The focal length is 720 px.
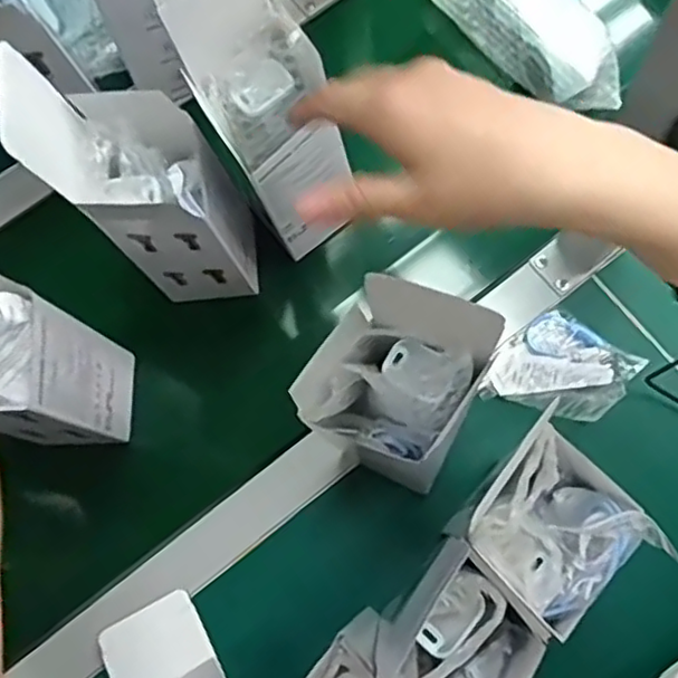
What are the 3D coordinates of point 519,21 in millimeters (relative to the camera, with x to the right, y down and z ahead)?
(148, -259, 569)

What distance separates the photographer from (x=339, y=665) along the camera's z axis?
349mm

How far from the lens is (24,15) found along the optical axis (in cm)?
48.7

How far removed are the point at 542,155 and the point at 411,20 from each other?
0.524 metres

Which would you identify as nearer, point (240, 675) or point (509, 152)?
point (509, 152)

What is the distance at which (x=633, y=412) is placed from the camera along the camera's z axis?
0.544 meters

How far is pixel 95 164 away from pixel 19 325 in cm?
10.5

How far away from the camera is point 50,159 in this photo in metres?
0.405

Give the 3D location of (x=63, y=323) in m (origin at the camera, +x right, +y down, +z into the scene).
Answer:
(-0.177, -0.011, 0.477)

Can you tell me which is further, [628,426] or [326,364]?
[628,426]

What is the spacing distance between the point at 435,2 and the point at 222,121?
0.293 metres

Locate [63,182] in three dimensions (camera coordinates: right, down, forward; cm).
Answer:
(-15.4, -8.8, 41.3)

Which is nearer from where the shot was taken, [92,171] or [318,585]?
[92,171]

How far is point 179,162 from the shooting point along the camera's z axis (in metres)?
0.477

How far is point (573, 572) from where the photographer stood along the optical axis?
361mm

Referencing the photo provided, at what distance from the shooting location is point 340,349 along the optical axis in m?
0.386

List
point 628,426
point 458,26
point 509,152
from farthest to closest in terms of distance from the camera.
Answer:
1. point 458,26
2. point 628,426
3. point 509,152

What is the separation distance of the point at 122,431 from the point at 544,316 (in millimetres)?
339

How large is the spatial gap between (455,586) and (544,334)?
0.261m

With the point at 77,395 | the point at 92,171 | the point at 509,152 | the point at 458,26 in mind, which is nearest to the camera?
the point at 509,152

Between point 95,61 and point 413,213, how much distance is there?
0.498 meters

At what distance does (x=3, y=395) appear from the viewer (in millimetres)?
452

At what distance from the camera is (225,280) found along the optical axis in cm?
55.6
